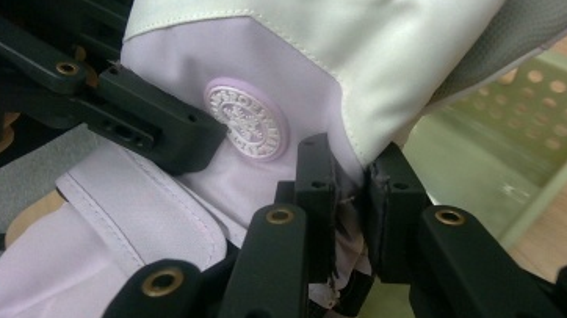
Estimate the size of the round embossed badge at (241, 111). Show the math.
Physical size ~ 2.9 cm
Opposite edges: (211, 81), (280, 151)
Size in pixels = sqrt((280 - 211)**2 + (151 - 81)**2) = 98 px
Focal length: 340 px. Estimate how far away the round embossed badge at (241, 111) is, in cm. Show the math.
Distance = focal length * physical size / size in pixels = 340 * 2.9 / 98 = 10.1 cm
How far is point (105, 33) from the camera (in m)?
0.137
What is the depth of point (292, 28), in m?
0.089
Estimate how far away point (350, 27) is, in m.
0.087
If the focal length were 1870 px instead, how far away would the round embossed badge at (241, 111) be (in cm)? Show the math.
Distance = focal length * physical size / size in pixels = 1870 * 2.9 / 98 = 55.3 cm
